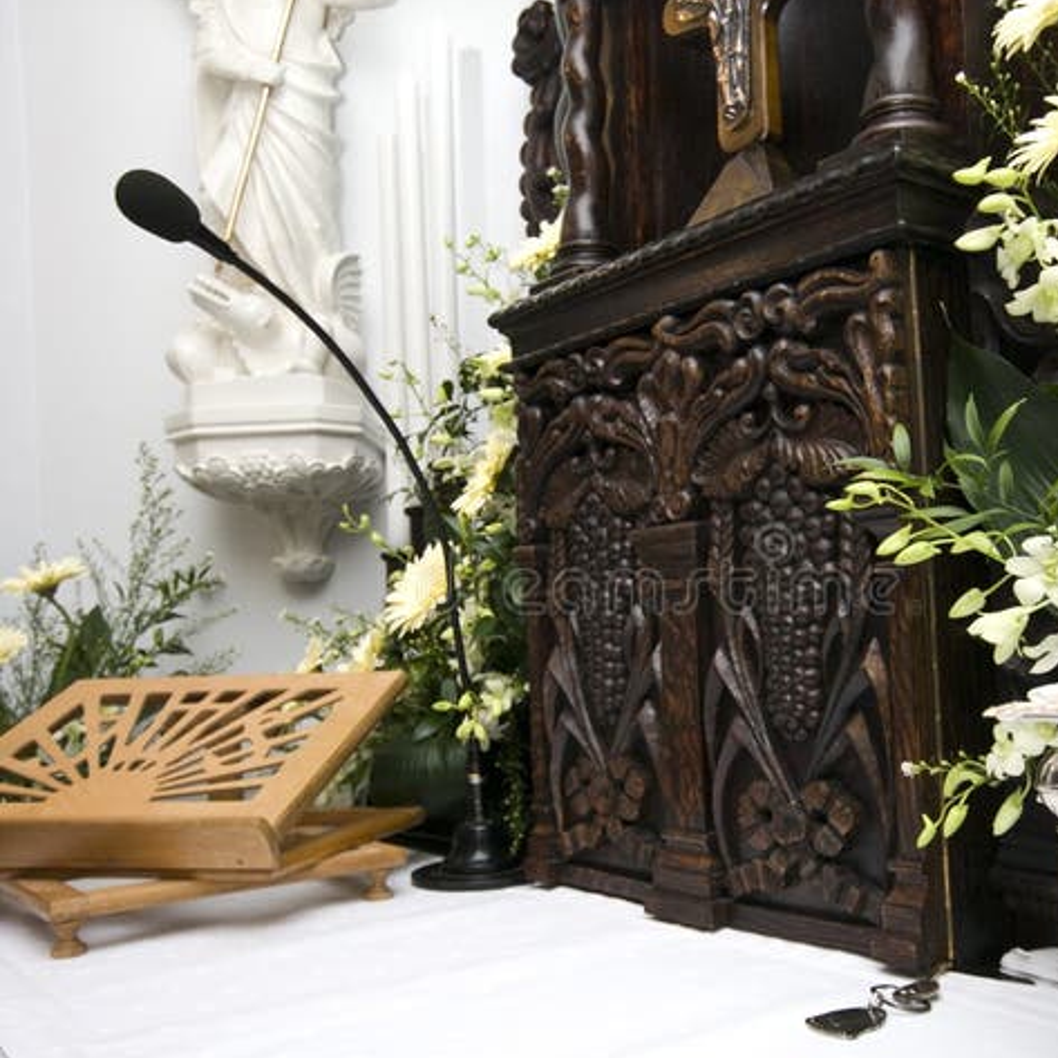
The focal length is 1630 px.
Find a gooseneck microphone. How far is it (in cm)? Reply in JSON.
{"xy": [191, 231], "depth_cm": 101.3}
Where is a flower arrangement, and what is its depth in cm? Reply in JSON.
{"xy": [477, 558], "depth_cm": 109.5}
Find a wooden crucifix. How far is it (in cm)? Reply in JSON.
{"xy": [745, 32], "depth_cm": 92.0}
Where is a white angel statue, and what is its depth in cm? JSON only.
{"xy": [265, 72], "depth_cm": 164.6}
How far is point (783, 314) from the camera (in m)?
0.825
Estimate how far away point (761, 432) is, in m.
0.851
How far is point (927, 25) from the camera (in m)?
0.824
